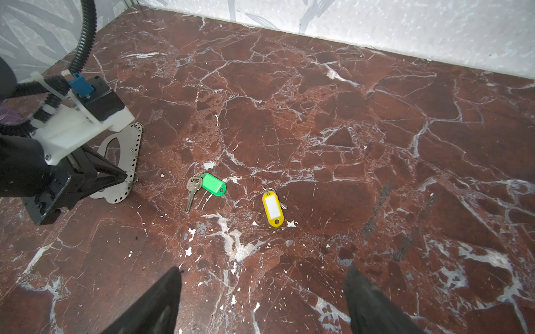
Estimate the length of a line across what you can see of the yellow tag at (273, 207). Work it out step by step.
Actual size: about 5.2 cm
Opposite edges: (268, 188), (278, 226)
Apparent size = sqrt((278 - 268)^2 + (226 - 188)^2) = 39 px
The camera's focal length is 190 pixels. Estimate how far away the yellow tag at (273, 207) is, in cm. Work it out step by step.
Distance = focal length * actual size / apparent size = 190 * 5.2 / 39 = 25.3 cm
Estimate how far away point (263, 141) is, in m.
0.322
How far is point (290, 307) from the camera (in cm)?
21.6
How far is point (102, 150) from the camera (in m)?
0.347
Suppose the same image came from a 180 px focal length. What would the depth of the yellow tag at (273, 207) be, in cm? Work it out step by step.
Distance = focal length * actual size / apparent size = 180 * 5.2 / 39 = 24.0 cm
